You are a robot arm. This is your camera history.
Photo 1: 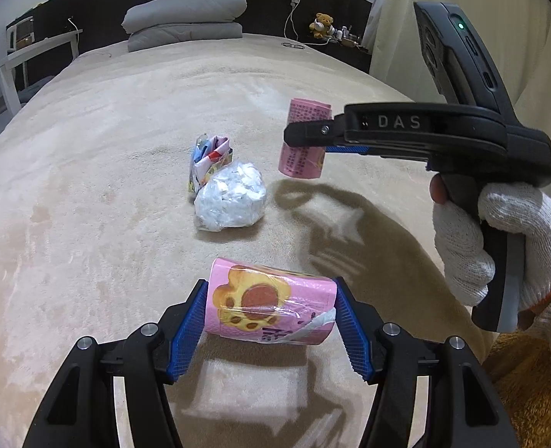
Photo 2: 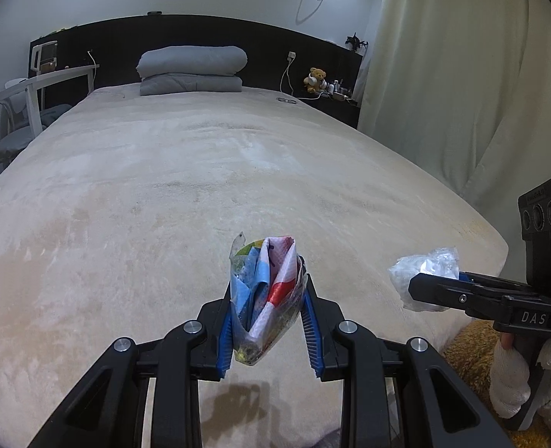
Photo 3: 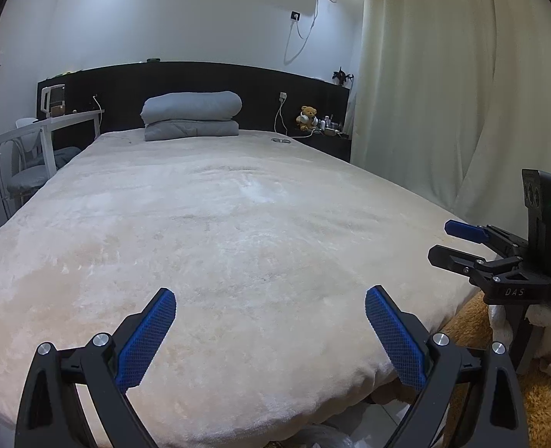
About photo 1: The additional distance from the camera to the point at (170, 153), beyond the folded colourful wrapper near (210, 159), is 4 centimeters.
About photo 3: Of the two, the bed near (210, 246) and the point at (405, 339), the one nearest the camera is the point at (405, 339).
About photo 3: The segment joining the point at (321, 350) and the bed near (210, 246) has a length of 24 centimeters.
